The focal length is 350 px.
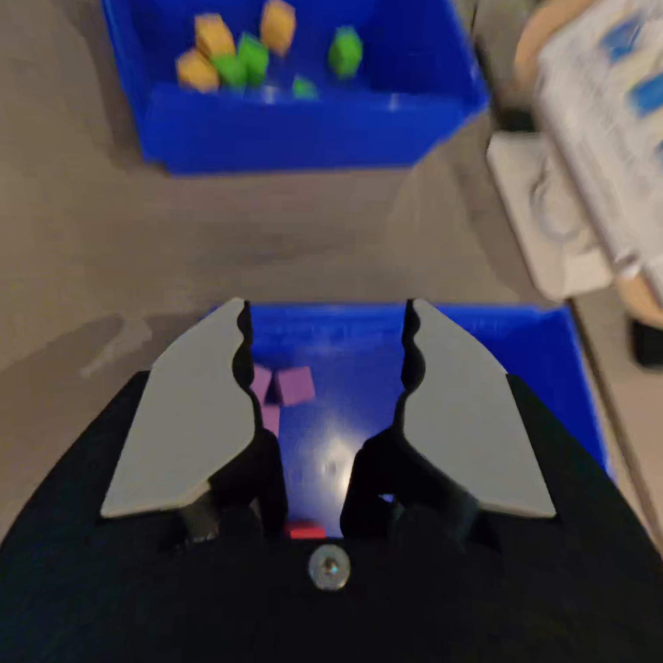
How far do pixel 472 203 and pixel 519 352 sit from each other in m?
0.205

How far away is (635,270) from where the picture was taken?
0.325m

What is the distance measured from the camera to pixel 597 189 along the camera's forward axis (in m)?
0.328

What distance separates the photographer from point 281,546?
53mm

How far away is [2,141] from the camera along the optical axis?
259mm

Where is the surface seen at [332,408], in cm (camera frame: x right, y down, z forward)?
(0.1, 6.6, 30.5)

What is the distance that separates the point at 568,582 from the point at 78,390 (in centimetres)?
28.3

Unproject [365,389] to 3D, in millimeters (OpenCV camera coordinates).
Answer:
(31, 52, 321)

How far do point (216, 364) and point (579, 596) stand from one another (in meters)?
0.083

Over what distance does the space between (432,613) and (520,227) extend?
0.492 metres

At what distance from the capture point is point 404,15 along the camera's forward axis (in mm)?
369

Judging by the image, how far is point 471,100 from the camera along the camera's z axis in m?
0.327

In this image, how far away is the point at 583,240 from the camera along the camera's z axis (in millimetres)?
484

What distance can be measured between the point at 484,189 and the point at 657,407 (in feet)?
1.214

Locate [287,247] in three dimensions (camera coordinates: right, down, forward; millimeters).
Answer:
(-41, -79, 327)

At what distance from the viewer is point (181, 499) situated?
6.2cm

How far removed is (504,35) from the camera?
0.540 metres

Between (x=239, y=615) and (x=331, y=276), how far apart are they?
304 millimetres
